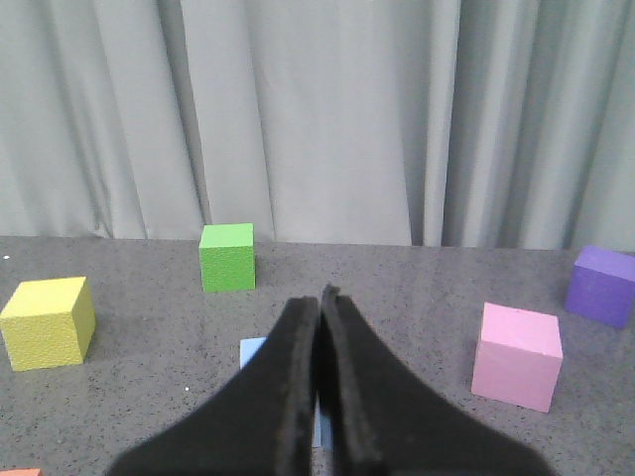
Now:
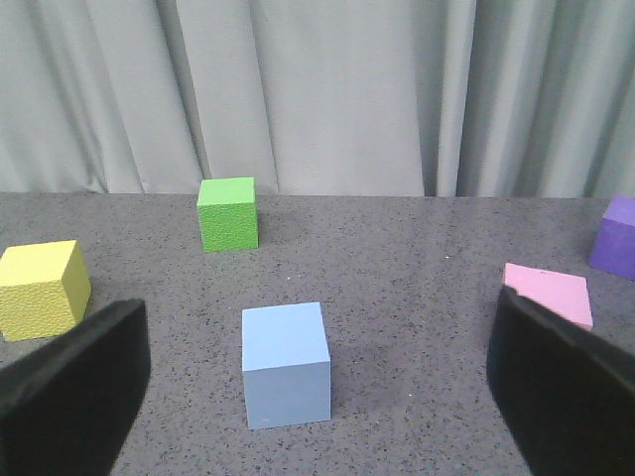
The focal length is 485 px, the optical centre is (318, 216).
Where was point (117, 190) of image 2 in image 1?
[122, 236]
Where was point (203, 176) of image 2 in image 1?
[205, 222]
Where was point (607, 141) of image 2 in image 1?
[580, 197]
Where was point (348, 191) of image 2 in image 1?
[341, 240]
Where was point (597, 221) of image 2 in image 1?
[571, 269]
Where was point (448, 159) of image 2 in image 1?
[434, 210]
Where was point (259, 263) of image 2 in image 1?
[255, 303]
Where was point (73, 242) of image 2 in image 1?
[83, 278]
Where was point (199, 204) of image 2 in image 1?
[201, 247]
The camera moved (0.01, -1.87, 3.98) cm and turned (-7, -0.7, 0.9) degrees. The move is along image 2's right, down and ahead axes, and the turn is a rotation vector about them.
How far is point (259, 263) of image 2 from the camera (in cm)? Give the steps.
Same point in image 1: (255, 303)
Lens distortion: small
Without the rotation = (255, 303) rotated by (7, 0.7, -0.9) degrees = (263, 244)
Disparity in y = 244 − 263 = -19 px
Pixels from centre = 244 − 216 = 28 px
Depth = (focal length × move down − pixels from centre × move ahead) / disparity = (485 × (-1.87) − 28 × 3.98) / (-19) = (-906.95 − 111.44) / (-19) = -1018.39 / (-19) = 53.6 cm
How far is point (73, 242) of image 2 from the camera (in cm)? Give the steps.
Same point in image 1: (83, 278)
Lens distortion: small
Without the rotation = (83, 278) rotated by (7, 0.7, -0.9) degrees = (93, 222)
Disparity in x = 93 − 73 = 20 px
Pixels from centre = 93 − 318 = -225 px
Depth = (focal length × move right − pixels from centre × move ahead) / disparity = (485 × 0.01 − (-225) × 3.98) / 20 = (4.85 − (-895.5)) / 20 = 900.35 / 20 = 45.0 cm
